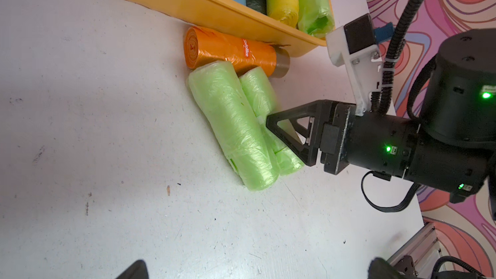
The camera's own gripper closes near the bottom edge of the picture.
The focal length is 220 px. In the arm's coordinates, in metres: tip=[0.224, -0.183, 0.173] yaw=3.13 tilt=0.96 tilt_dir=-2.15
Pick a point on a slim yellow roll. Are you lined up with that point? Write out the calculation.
Slim yellow roll: at (282, 2)
Where the gripper would land if it went straight down: (155, 243)
Offset right in the image ~ 0.101 m
Offset up in the image ~ 0.273 m
Image right, in the arm's axes = (cos(yaw), sin(yaw)) = (cos(3.13), sin(3.13)) = (-1.000, 0.012)
Image up, in the arm's axes = (-sin(yaw), cos(yaw)) = (-0.012, -1.000)
Move = offset right * image right + offset up * image up = 0.101 * (-1.000, 0.012) + 0.273 * (-0.012, -1.000) = (-0.104, -0.272) m
Target = tip + move = (0.224, -0.183) + (-0.104, -0.272) = (0.120, -0.455) m
Distance to move = sqrt((-0.104)**2 + (-0.272)**2) = 0.291 m
Lined up (within 0.02 m)? 0.291 >= 0.02, so no
